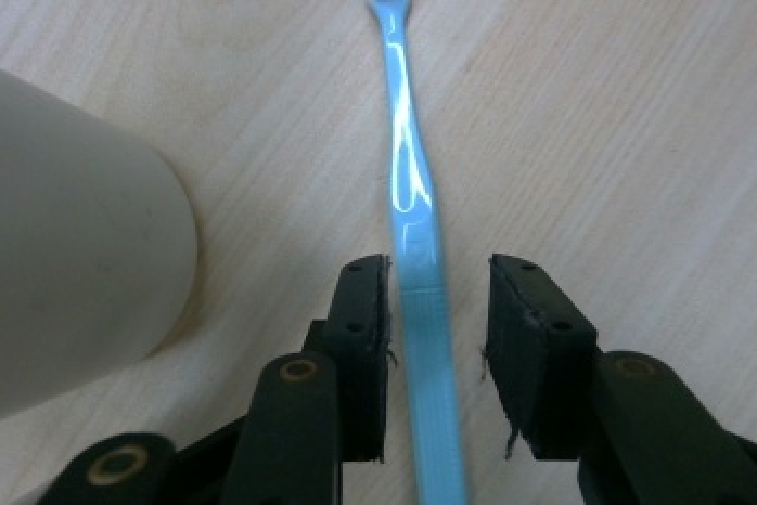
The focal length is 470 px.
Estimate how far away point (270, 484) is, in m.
0.049
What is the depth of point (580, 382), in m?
0.072
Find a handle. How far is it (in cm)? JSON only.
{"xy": [413, 176], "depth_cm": 12.1}
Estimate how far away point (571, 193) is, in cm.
12.3
